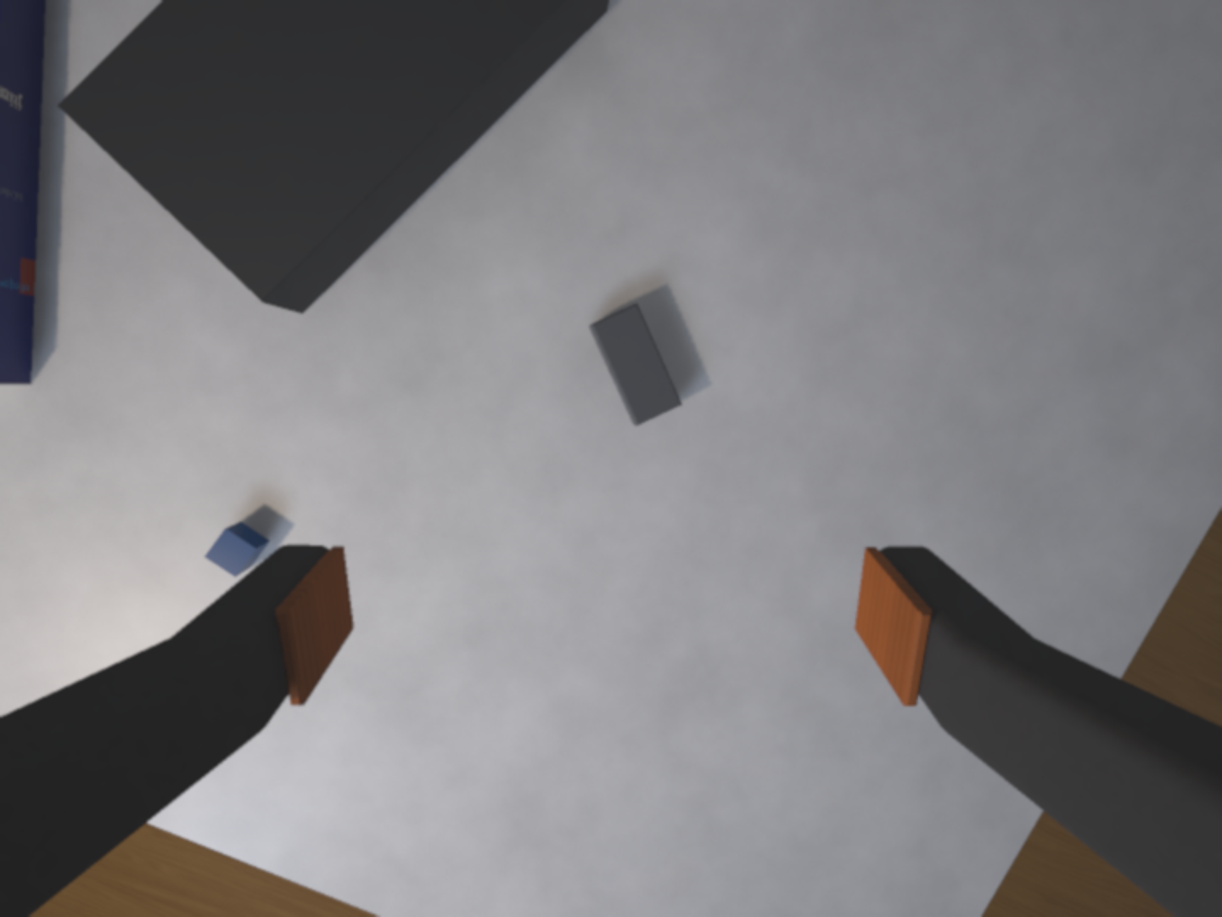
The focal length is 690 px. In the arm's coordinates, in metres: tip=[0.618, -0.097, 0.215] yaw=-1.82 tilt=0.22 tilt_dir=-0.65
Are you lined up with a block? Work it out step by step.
Block: at (635, 364)
Spot straight below the gripper: (564, 447)
Offset right in the picture ≈ 0.035 m
Offset up in the picture ≈ 0.044 m
Picture right, in the arm's axes = (cos(yaw), sin(yaw)) = (cos(-1.82), sin(-1.82)) = (-0.247, -0.969)
Picture up, in the arm's axes = (-sin(yaw), cos(yaw)) = (0.969, -0.247)
Move = offset right · picture right + offset up · picture up = 0.035 · (-0.247, -0.969) + 0.044 · (0.969, -0.247) = (0.034, -0.045) m
New position = tip + move = (0.618, -0.097) + (0.034, -0.045) = (0.652, -0.142) m
Distance to move = √(0.034² + (-0.045)²) = 0.056 m
Lined up (within 0.02 m)? 0.056 ≥ 0.02, so no
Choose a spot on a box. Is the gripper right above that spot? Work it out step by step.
Box: at (311, 118)
Spot straight below the gripper: (564, 447)
Offset right in the picture ≈ -0.108 m
Offset up in the picture ≈ 0.145 m
Picture right, in the arm's axes = (cos(yaw), sin(yaw)) = (cos(-1.82), sin(-1.82)) = (-0.247, -0.969)
Picture up, in the arm's axes = (-sin(yaw), cos(yaw)) = (0.969, -0.247)
Move = offset right · picture right + offset up · picture up = -0.108 · (-0.247, -0.969) + 0.145 · (0.969, -0.247) = (0.167, 0.069) m
New position = tip + move = (0.618, -0.097) + (0.167, 0.069) = (0.785, -0.028) m
Distance to move = √(0.167² + 0.069²) = 0.181 m
Lined up (within 0.02 m)? 0.181 ≥ 0.02, so no
